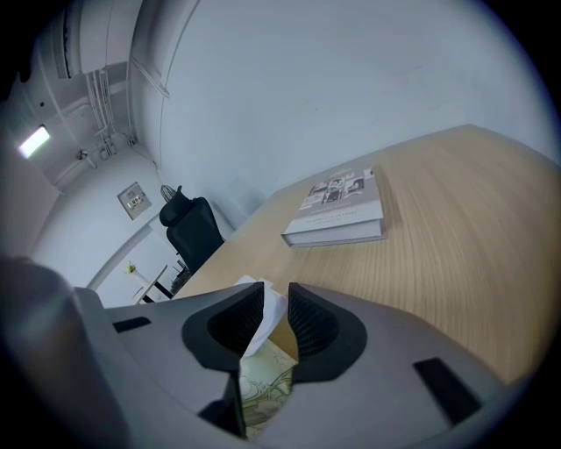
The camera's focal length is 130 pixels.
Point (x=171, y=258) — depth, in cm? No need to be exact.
208 centimetres

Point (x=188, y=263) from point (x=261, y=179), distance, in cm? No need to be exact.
83 centimetres

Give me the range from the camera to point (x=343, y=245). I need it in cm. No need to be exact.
18 centimetres

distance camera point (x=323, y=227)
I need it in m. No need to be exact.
0.19 metres

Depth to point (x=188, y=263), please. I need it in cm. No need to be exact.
87 centimetres

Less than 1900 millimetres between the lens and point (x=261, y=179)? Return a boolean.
true

